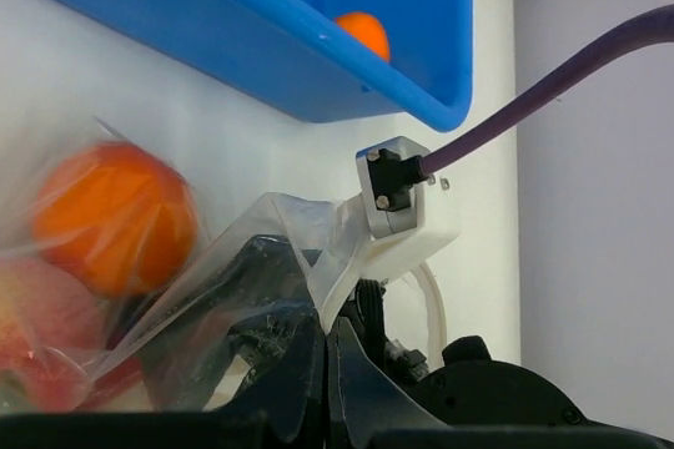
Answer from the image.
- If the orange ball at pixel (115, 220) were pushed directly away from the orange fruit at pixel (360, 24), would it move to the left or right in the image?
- left
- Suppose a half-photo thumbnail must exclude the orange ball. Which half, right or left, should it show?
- right
